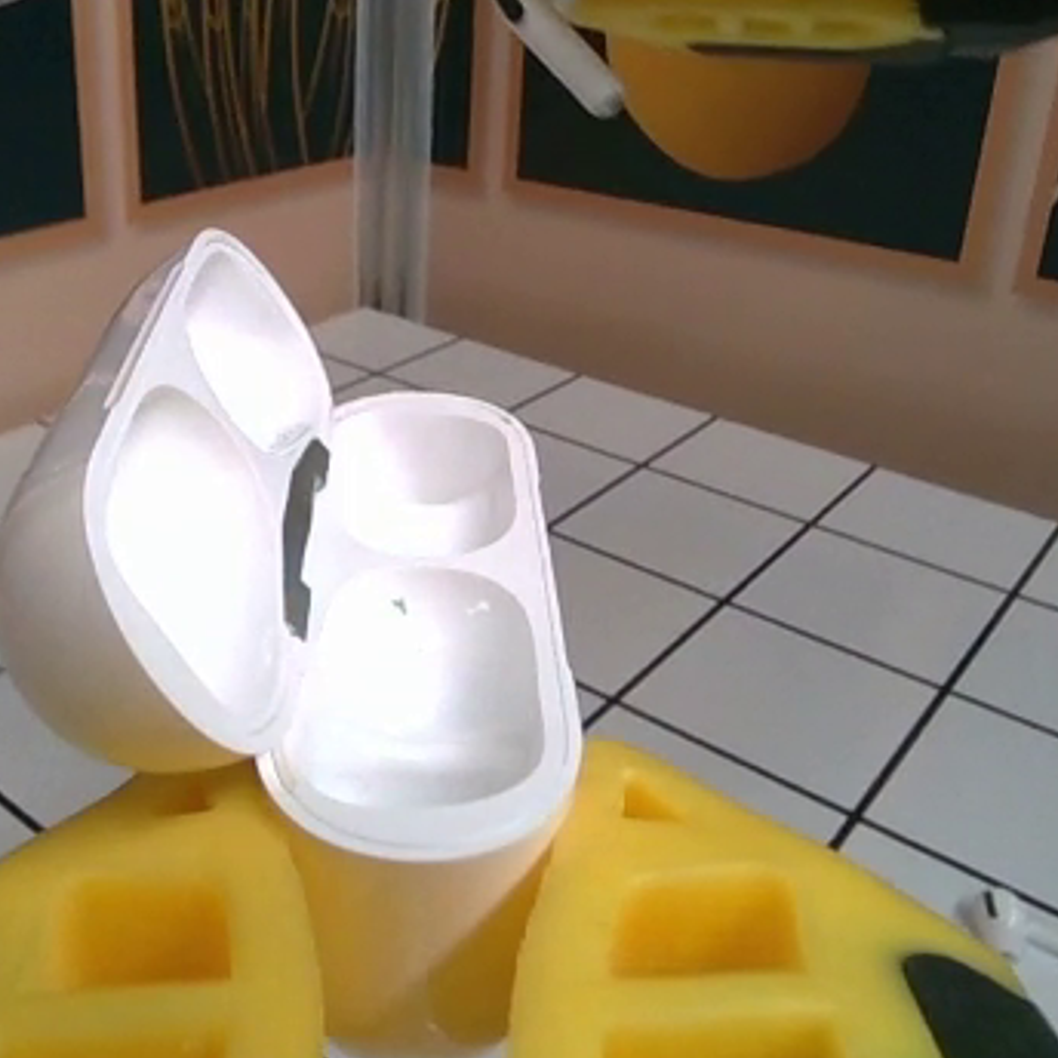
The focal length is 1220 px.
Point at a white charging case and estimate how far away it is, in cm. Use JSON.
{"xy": [272, 573], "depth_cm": 8.7}
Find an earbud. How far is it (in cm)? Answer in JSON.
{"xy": [998, 918], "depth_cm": 38.9}
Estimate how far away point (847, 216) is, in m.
0.740
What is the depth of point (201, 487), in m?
0.086
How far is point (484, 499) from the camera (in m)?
0.108
